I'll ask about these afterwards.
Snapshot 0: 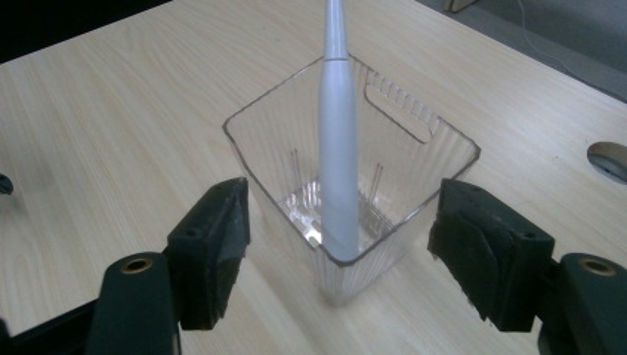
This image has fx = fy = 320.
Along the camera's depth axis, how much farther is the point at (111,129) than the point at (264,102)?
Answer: 0.136 m
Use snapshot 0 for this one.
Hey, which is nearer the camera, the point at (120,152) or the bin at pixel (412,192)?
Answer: The bin at pixel (412,192)
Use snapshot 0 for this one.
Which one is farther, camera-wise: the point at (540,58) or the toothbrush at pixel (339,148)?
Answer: The point at (540,58)
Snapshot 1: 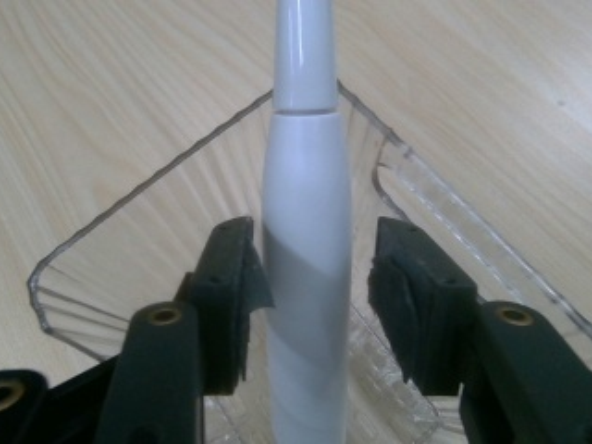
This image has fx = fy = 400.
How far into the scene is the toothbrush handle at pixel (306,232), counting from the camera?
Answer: 0.084 m
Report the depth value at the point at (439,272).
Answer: 0.075 m
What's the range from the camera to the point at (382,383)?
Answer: 0.183 m
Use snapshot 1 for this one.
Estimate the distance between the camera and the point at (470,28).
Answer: 0.260 m
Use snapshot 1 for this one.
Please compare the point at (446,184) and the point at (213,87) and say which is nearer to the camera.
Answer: The point at (446,184)
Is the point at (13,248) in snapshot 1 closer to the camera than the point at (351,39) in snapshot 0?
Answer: Yes
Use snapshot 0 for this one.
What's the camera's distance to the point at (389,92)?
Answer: 0.185 m
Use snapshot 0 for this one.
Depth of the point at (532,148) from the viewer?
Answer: 0.306 m
